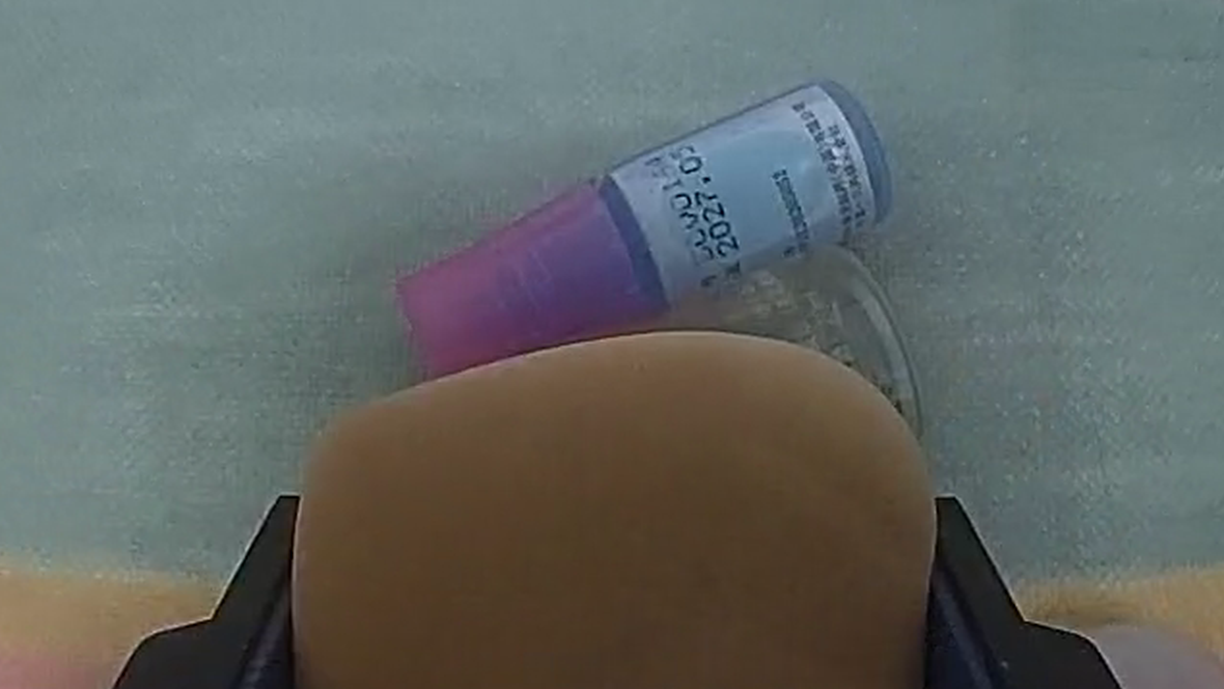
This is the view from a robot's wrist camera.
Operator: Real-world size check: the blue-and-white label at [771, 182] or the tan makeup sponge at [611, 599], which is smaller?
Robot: the blue-and-white label
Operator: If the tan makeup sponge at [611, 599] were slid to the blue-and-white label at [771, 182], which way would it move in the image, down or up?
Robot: up
